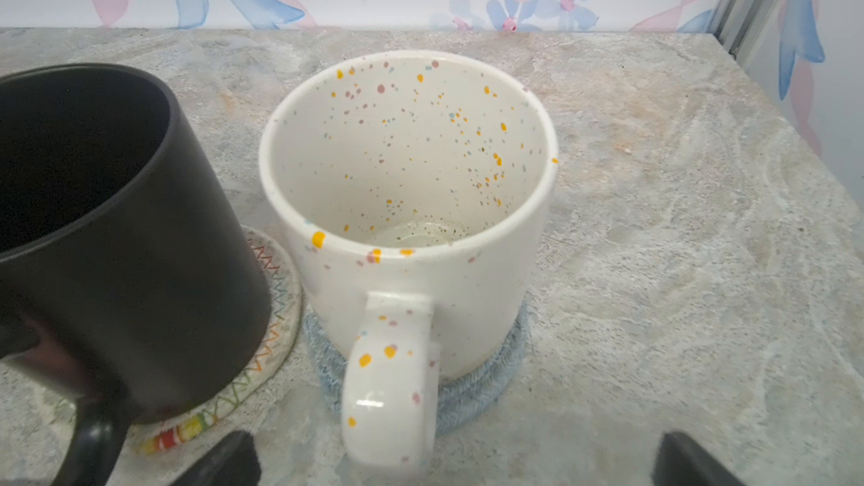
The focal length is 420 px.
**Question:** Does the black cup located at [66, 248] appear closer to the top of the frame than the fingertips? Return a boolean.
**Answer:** true

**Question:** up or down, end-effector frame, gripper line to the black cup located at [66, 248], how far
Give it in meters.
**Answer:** 0.034 m up

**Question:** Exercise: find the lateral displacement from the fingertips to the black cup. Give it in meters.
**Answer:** 0.099 m left

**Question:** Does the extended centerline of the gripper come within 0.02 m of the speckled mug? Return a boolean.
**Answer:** false

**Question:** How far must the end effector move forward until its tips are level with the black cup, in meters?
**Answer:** ~0.027 m

